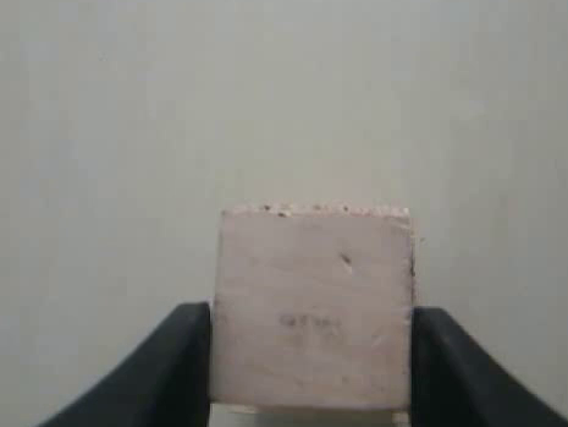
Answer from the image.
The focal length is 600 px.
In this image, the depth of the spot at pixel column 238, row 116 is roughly 371 mm.
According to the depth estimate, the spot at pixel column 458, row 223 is 345 mm from the camera.
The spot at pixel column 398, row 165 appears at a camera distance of 355 mm.
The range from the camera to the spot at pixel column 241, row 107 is 372 mm.
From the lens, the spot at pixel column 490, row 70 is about 361 mm away.
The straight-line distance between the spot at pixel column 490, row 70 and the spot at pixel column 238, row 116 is 157 mm.
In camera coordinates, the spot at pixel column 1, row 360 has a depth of 357 mm.
